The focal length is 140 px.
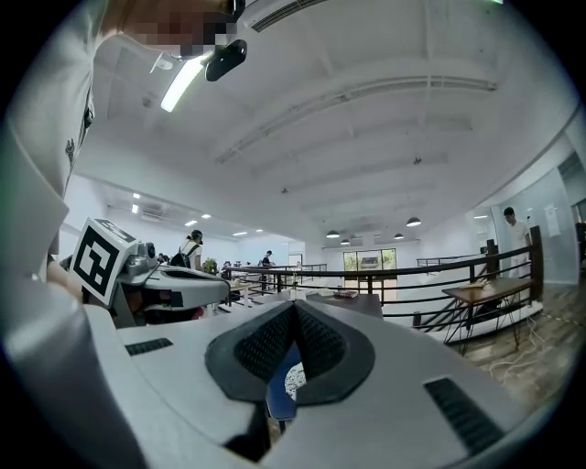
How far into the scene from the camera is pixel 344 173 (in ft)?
12.635

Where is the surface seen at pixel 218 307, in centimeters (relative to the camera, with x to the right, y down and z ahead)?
(-184.3, 180.5, 284.8)

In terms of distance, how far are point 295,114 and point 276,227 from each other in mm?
3516

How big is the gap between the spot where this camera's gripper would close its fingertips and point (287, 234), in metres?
5.261

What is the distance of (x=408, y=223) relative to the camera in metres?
3.991

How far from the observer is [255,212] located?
4.070m

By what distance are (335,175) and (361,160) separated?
35.57 inches

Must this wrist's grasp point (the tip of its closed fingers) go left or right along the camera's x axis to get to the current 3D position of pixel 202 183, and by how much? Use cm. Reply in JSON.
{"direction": "left", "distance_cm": 205.1}

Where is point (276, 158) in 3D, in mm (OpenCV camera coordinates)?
(-488, -1921, 3333)

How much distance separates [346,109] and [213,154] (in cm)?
293.2

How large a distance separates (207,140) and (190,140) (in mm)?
383

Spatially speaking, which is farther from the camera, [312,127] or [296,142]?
[296,142]

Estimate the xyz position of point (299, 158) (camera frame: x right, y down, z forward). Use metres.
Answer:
(0.133, -1.924, 3.353)

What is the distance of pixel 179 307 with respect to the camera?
117mm

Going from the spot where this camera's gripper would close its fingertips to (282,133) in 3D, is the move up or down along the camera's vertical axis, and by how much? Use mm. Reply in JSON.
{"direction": "up", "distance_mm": 2133}

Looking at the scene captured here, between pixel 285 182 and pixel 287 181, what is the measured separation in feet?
0.309

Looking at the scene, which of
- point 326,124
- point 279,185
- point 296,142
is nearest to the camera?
point 326,124

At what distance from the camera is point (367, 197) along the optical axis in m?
4.824

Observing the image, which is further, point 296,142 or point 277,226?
point 277,226

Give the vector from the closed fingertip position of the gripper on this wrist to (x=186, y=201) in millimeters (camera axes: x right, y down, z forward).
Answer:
(-2209, -679, 2259)

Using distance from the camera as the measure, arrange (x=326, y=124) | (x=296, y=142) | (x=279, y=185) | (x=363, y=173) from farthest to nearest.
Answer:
1. (x=279, y=185)
2. (x=363, y=173)
3. (x=296, y=142)
4. (x=326, y=124)

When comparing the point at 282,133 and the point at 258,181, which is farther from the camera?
the point at 258,181

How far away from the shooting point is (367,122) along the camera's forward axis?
82.87 inches

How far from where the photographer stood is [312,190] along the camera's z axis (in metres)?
4.862

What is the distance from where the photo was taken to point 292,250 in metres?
6.137

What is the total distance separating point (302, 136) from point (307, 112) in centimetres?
83.2

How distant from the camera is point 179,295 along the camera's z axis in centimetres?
12.0
